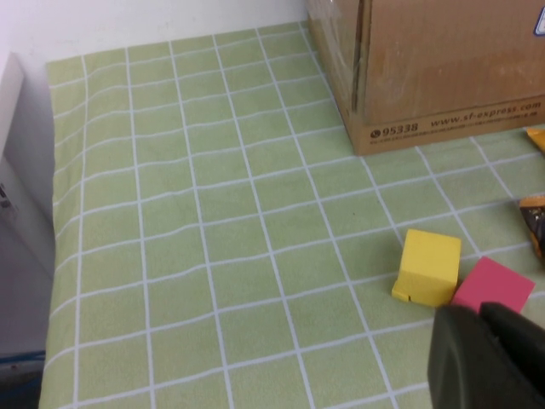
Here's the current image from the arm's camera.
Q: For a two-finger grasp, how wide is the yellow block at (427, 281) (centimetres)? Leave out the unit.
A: 3.7
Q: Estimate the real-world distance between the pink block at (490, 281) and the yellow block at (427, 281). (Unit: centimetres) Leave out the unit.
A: 3.9
